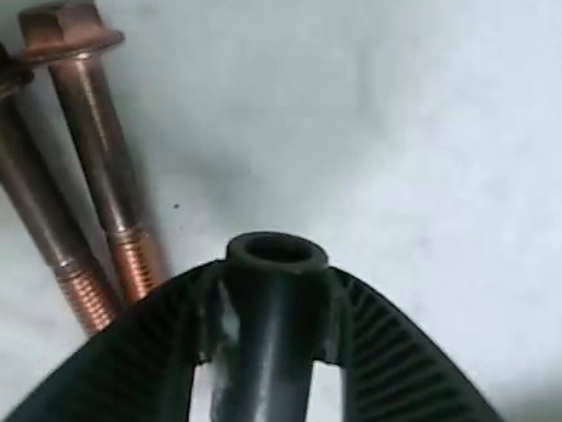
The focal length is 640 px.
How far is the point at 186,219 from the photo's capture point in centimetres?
14.5

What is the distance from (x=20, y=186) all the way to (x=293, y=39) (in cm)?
6.3

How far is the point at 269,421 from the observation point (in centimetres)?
11.7

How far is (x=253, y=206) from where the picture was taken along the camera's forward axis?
14.5cm

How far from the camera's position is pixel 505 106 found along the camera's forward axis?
144 millimetres

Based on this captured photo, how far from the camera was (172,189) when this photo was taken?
14.2 cm

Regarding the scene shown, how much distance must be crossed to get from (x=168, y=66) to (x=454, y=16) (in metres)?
0.062

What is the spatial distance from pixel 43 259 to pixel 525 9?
116 millimetres

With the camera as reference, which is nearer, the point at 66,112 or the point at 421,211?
the point at 66,112

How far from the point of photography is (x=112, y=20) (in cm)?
12.9

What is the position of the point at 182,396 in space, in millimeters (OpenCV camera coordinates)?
(-15, 29, 103)

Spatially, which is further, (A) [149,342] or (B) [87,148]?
(B) [87,148]

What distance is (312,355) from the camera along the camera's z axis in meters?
0.120

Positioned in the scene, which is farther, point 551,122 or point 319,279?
point 551,122

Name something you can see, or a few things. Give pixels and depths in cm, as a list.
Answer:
- short black sleeve [266,348]: 11.3 cm

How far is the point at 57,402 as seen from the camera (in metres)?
0.090

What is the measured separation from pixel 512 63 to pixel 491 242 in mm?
43

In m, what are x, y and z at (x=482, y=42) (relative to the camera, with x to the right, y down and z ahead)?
(0.044, -0.037, 0.139)
